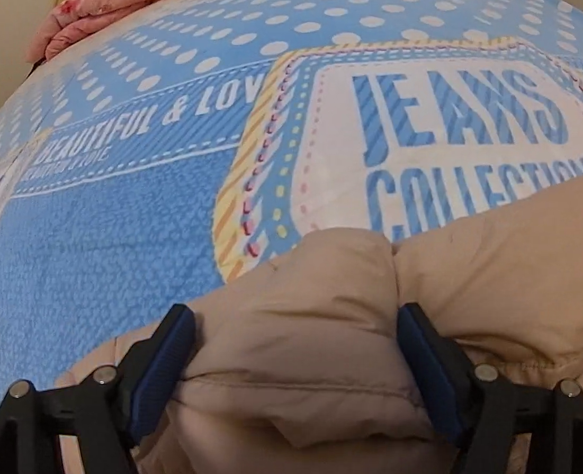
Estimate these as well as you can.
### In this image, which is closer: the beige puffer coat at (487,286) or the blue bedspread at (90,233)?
the beige puffer coat

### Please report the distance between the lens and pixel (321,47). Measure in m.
about 0.28 meters

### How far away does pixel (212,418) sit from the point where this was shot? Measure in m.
about 0.08 meters

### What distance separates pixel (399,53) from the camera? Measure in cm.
about 25 centimeters

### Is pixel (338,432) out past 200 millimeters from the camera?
no

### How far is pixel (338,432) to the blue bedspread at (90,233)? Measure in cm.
about 20 centimeters

